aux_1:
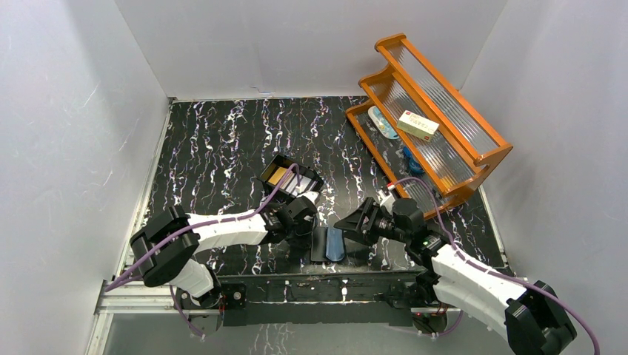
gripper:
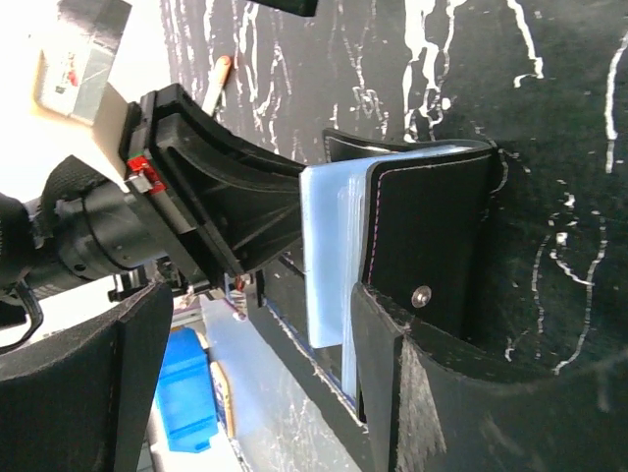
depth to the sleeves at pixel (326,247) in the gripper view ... 6 in
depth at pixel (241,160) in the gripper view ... 9 in
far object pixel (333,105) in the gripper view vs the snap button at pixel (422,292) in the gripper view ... pixel (333,105) in the gripper view
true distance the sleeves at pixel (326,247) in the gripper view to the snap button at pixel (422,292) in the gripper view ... 2 in
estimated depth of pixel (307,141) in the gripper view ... 12 in
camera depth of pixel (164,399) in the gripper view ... 33 in
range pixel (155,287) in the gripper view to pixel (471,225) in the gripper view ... 5 in
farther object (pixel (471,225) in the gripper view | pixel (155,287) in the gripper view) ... pixel (471,225) in the gripper view
